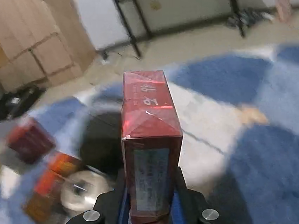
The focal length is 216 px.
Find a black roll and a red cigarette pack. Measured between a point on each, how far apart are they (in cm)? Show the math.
Black roll: pixel (100, 139), depth ≈ 19.8 cm
Red cigarette pack: pixel (150, 146), depth ≈ 8.2 cm
Offset in the image plane ≈ 4.6 cm
Depth offset = 19.8 - 8.2 = 11.6 cm
Total distance = sqrt(offset in the image plane^2 + depth offset^2) = sqrt(4.6^2 + 11.6^2) = 12.5 cm
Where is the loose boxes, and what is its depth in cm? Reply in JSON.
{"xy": [51, 181], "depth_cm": 23.9}
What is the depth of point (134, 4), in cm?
185.8
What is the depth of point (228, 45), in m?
1.479
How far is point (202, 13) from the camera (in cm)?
188.3
